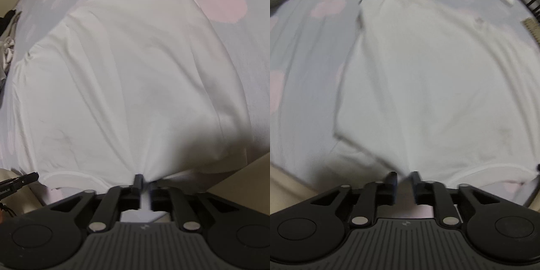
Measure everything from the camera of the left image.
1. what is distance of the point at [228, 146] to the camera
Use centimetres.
Close to 12.0 cm.
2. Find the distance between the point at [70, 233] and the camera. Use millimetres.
Around 51 mm.
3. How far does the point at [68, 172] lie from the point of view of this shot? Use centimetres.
It's 22.7 cm away.
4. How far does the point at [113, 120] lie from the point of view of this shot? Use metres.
It's roughly 0.177 m from the lens.
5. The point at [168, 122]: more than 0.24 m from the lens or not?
nope
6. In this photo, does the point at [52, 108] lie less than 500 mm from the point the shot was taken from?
yep
